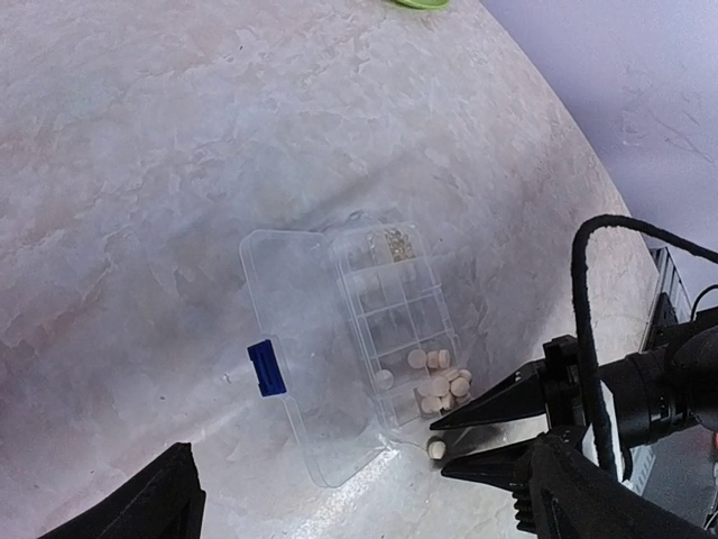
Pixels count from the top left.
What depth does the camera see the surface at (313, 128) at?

26.8 centimeters

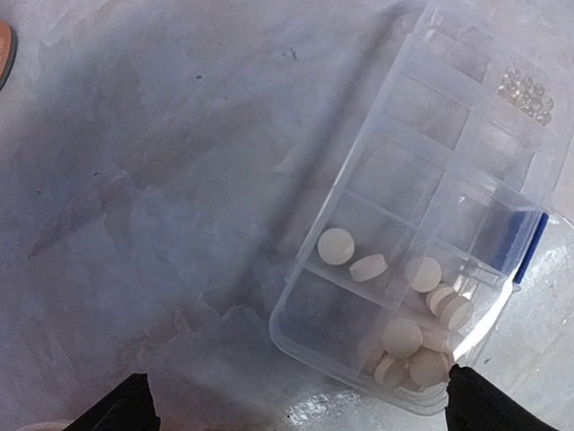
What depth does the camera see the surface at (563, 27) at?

11.1 centimeters

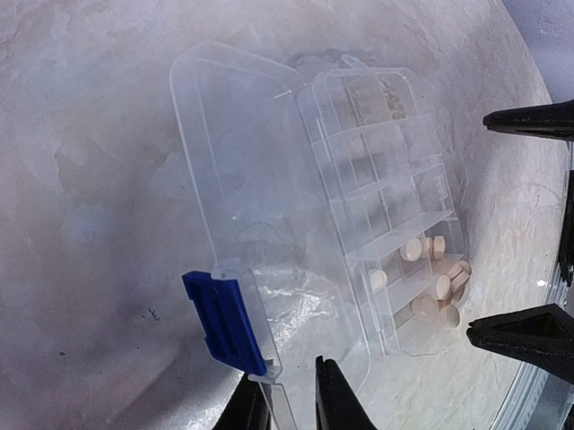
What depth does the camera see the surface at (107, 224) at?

9.3 centimeters

